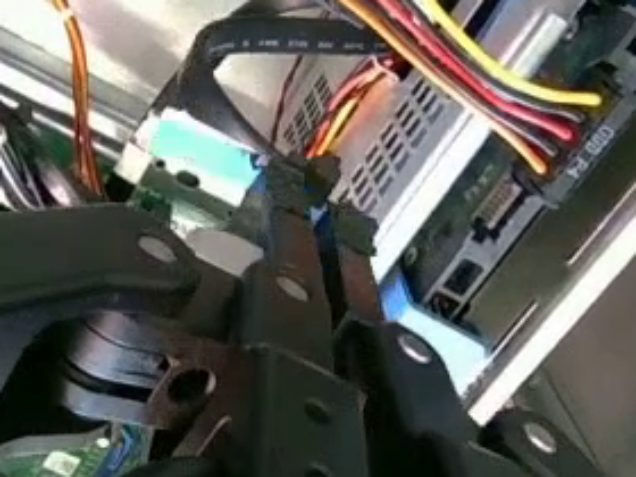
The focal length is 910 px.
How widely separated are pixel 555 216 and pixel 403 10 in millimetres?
52

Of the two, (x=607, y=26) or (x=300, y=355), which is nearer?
(x=300, y=355)

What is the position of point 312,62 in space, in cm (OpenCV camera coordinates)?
(-0.2, -5.5, 28.7)

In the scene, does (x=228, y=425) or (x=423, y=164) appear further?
(x=423, y=164)

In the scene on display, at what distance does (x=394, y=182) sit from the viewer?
206mm

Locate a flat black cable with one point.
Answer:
(266, 42)

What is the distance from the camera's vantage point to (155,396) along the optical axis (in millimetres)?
108

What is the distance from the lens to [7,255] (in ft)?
0.309

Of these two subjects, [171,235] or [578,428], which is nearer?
[171,235]

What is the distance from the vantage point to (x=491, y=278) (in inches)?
7.50

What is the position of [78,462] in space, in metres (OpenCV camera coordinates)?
(-0.102, 0.095, 0.370)

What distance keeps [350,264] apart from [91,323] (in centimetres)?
5.1

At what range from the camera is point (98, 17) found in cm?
30.5

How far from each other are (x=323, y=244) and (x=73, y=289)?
0.061 m

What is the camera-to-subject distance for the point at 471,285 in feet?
0.625

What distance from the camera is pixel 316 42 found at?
0.683ft

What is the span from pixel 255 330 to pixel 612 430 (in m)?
0.179

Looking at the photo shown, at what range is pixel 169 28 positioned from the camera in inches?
12.16
